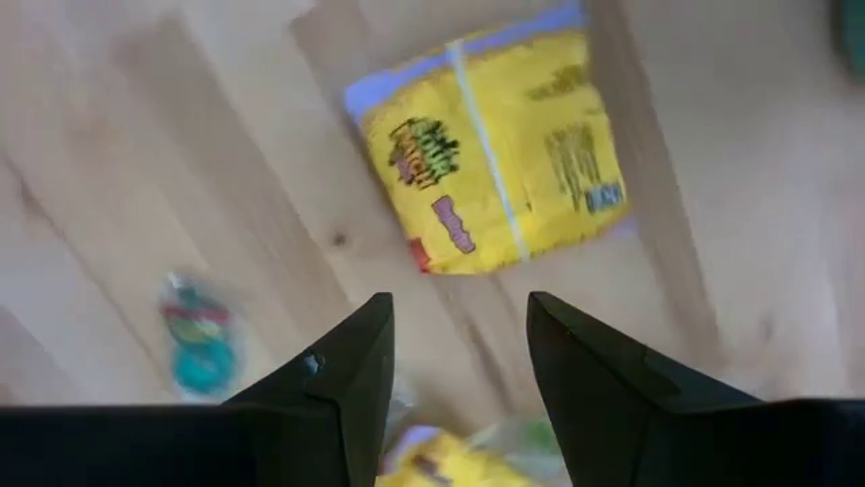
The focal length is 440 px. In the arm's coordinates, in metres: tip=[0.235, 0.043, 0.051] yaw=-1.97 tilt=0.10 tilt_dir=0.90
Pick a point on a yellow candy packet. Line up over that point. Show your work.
Yellow candy packet: pixel (481, 121)
Spot straight below the gripper: (475, 244)
Error right in the picture ≈ 0.001 m
Error up in the picture ≈ 0.043 m
Picture right, in the arm's axes = (cos(yaw), sin(yaw)) = (cos(-1.97), sin(-1.97)) = (-0.389, -0.921)
Picture up, in the arm's axes = (-sin(yaw), cos(yaw)) = (0.921, -0.389)
Move = error right * picture right + error up * picture up = 0.001 * (-0.389, -0.921) + 0.043 * (0.921, -0.389) = (0.039, -0.018) m
New position = tip + move = (0.235, 0.043) + (0.039, -0.018) = (0.274, 0.025) m
Distance to move = sqrt(0.039^2 + (-0.018)^2) = 0.043 m
Lined up before moving (within 0.02 m)? 0.043 >= 0.02, so no
